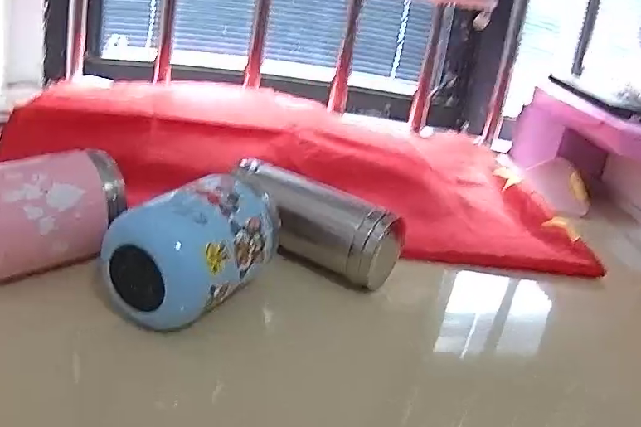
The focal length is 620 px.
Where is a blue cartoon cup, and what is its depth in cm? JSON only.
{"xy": [176, 255], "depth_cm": 36.6}
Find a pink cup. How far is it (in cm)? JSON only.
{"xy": [28, 215], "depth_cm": 40.2}
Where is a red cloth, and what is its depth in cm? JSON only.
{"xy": [466, 206], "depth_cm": 66.0}
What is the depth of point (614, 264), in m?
0.609
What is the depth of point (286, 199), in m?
0.494
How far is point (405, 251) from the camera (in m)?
0.543
